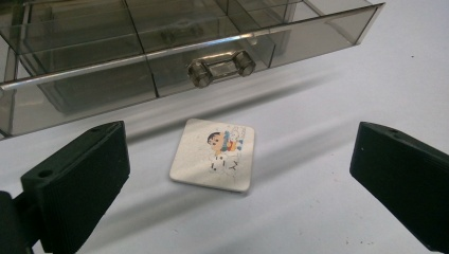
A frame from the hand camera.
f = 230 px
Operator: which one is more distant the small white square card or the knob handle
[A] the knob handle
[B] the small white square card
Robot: [B] the small white square card
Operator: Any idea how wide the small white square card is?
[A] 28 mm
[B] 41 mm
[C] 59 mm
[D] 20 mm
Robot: [C] 59 mm
